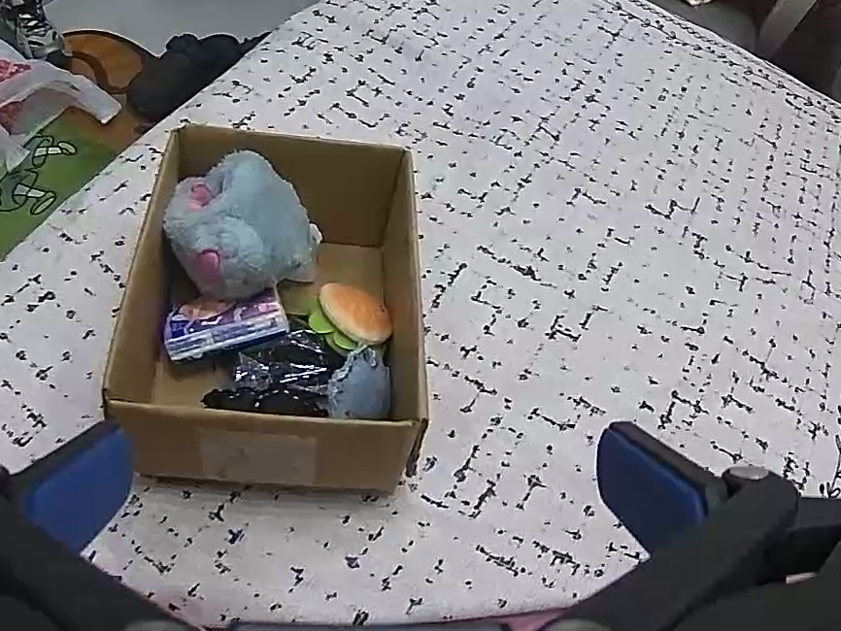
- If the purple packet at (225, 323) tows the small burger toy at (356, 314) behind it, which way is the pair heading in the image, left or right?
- Left
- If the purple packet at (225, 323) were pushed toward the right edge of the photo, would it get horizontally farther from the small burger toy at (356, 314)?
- No
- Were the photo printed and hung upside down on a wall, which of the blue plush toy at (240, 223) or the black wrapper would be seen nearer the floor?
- The blue plush toy
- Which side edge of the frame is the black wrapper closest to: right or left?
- Left
